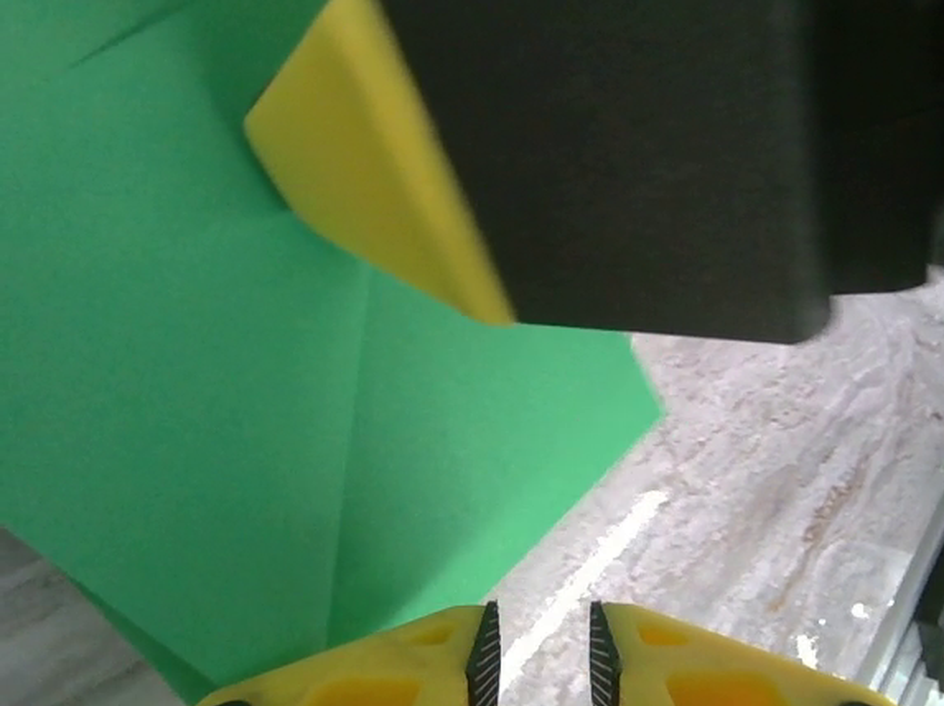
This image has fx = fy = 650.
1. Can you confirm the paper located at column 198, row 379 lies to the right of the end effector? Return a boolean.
False
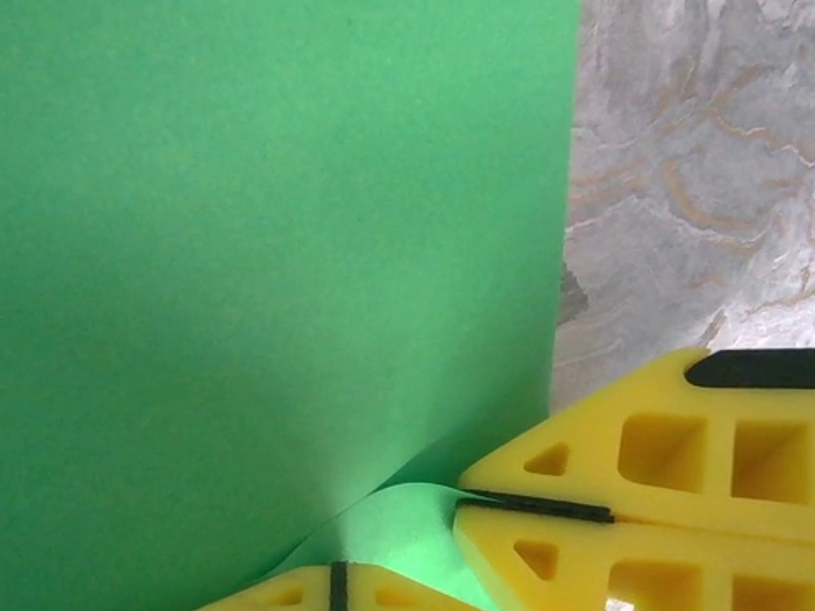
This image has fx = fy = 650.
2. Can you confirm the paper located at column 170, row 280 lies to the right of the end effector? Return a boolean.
False
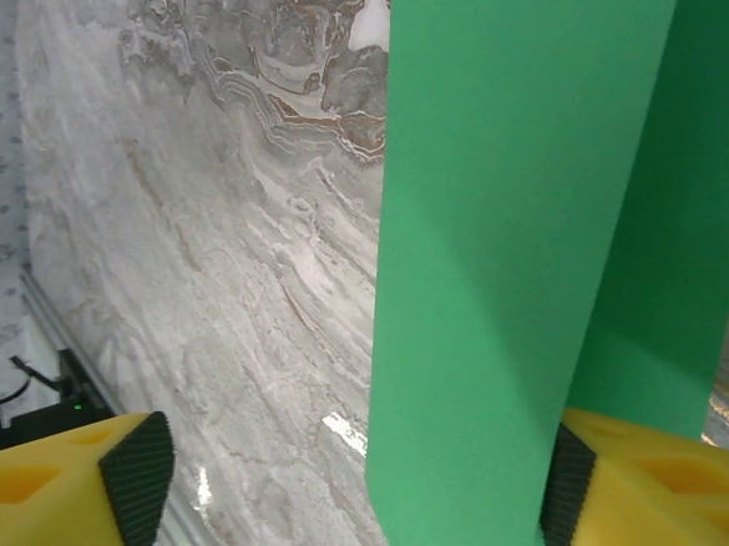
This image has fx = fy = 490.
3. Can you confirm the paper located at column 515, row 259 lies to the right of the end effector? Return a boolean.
True
